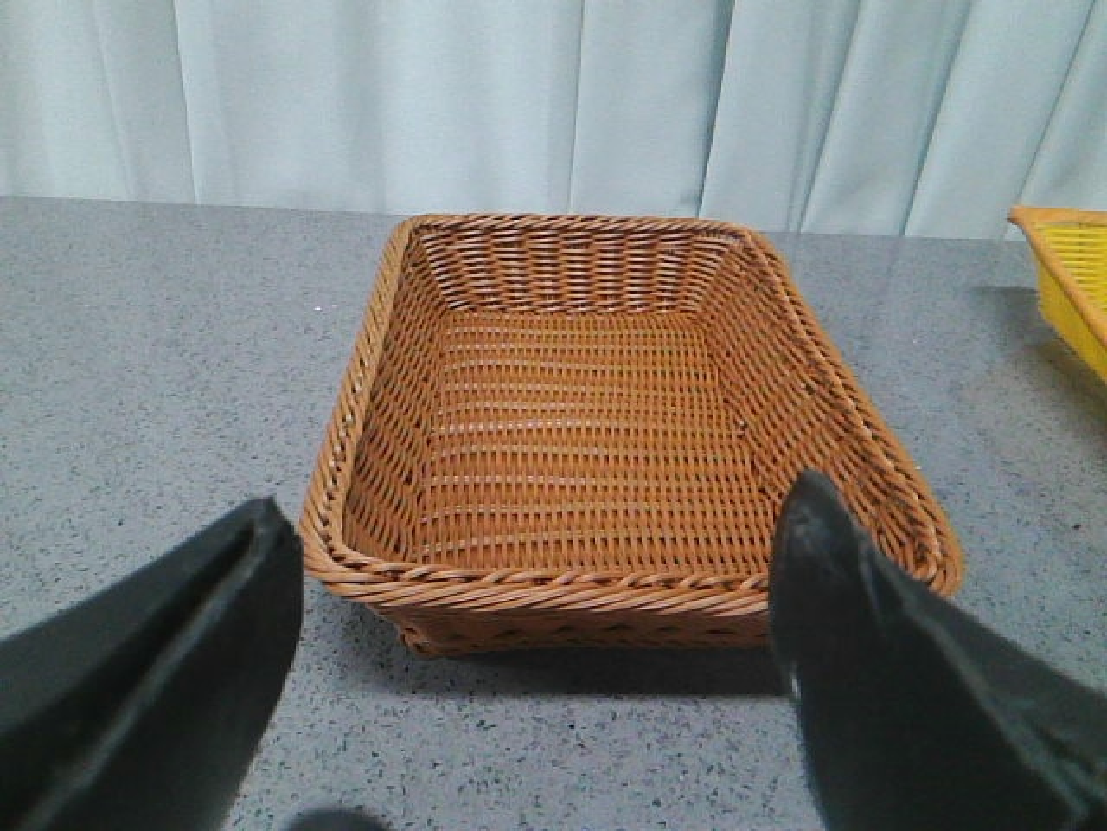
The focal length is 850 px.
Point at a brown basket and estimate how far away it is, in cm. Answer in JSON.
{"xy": [585, 402], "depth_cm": 48.3}
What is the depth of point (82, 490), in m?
0.41
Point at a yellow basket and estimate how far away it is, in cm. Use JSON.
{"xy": [1066, 238], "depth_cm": 60.7}
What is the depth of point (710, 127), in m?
0.70
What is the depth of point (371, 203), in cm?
72.6
